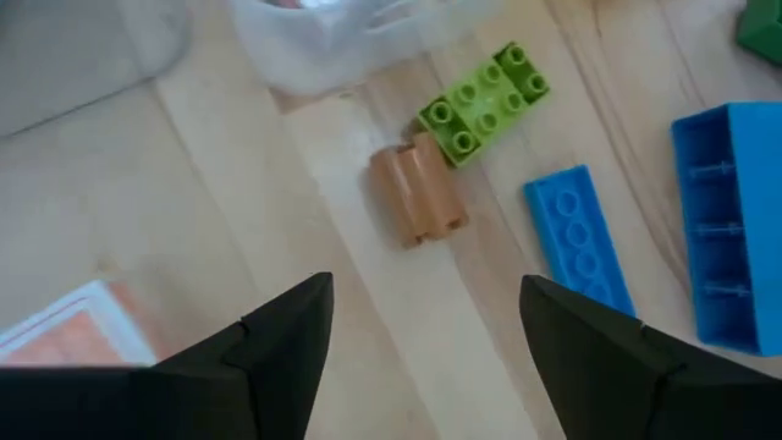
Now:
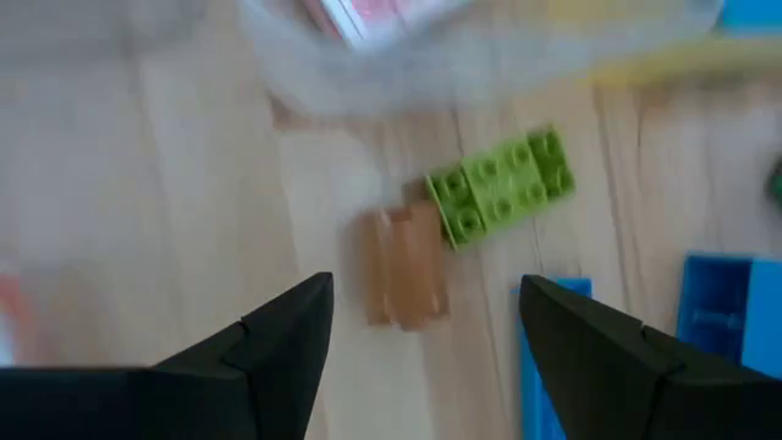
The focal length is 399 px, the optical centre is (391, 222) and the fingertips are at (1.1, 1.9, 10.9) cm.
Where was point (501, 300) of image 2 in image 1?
[512, 201]
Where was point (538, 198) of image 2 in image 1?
[518, 105]
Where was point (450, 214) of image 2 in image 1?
[445, 139]
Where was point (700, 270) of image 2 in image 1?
[687, 132]
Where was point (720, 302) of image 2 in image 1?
[712, 155]
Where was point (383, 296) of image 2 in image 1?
[407, 217]
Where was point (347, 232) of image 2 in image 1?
[364, 178]
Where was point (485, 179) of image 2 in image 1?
[467, 102]
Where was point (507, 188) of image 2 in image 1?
[488, 105]
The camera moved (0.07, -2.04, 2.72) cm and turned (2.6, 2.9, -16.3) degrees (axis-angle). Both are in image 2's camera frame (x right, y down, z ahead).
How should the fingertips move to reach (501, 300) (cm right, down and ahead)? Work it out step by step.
Match in image 1: (512, 201)
Lens distortion: small
Corrected for the turn = (512, 201) rotated by (-2.6, -2.9, 16.3) degrees = (489, 251)
Shift in y = 251 - 300 = -49 px
Pixels from centre = 251 - 222 = 29 px
Depth = (focal length * move down - pixels from centre * move ahead) / shift = (399 * (-2.04) - 29 * 2.72) / (-49) = (-813.96 - 78.88) / (-49) = -892.84 / (-49) = 18.2 cm
Right of the camera = (x - centre x) * depth / focal length = (501 - 391) * 18.2 / 399 = 5.0 cm
Down from the camera = (y - centre y) * depth / focal length = (300 - 222) * 18.2 / 399 = 3.6 cm
Offset = (right, down, depth) - fingertips = (5.0, 3.6, 18.2) - (1.1, 1.9, 10.9) = (3.9, 1.7, 7.3) cm
Between the fingers? no
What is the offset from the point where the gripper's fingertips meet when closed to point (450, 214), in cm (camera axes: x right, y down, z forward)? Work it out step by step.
Match in image 1: (445, 139)
Lens distortion: small
Corrected for the turn = (445, 139) rotated by (-2.6, -2.9, 16.3) degrees = (443, 173)
Shift in y = 173 - 214 = -41 px
Pixels from centre = 173 - 222 = -49 px
Depth = (focal length * move down - pixels from centre * move ahead) / shift = (399 * (-2.04) - (-49) * 2.72) / (-41) = (-813.96 - (-133.28)) / (-41) = -680.68 / (-41) = 16.6 cm
Right of the camera = (x - centre x) * depth / focal length = (450 - 391) * 16.6 / 399 = 2.5 cm
Down from the camera = (y - centre y) * depth / focal length = (214 - 222) * 16.6 / 399 = -0.3 cm
Offset = (right, down, depth) - fingertips = (2.5, -0.3, 16.6) - (1.1, 1.9, 10.9) = (1.4, -2.2, 5.7) cm
Between the fingers? no
